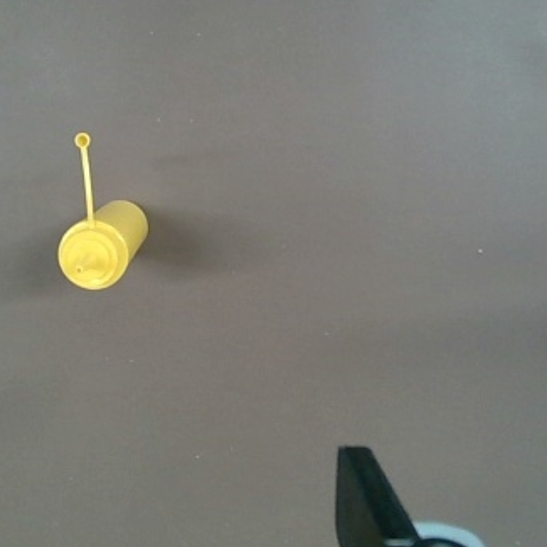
**Question:** Say whether I should move up or down, in my camera's view, to point at the yellow bottle.
**Answer:** up

**Question:** Determine the left-right offset of the yellow bottle from the fingertips. Give it in millimetres.
**Answer:** left 49 millimeters

**Question:** would 600 millimeters of forward travel leave the gripper short of the yellow bottle
**Answer:** no

